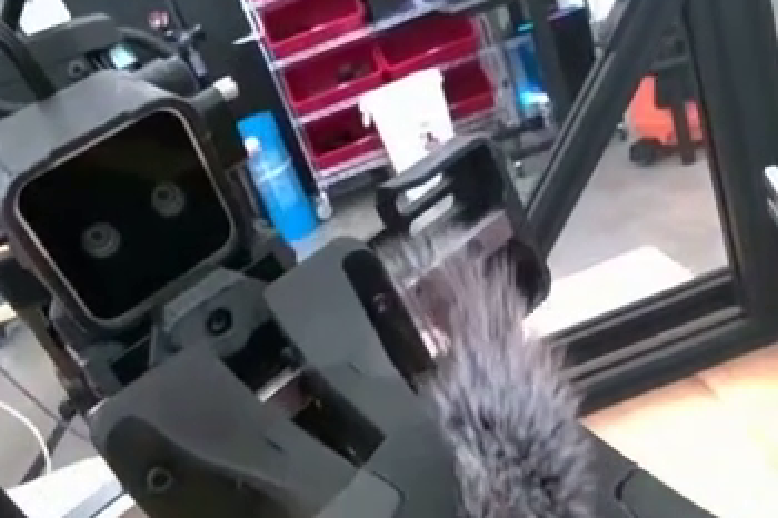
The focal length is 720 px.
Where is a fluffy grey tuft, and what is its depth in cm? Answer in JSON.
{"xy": [510, 450], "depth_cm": 8.1}
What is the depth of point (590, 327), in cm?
48.2
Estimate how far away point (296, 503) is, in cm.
12.8
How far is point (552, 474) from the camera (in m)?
0.076
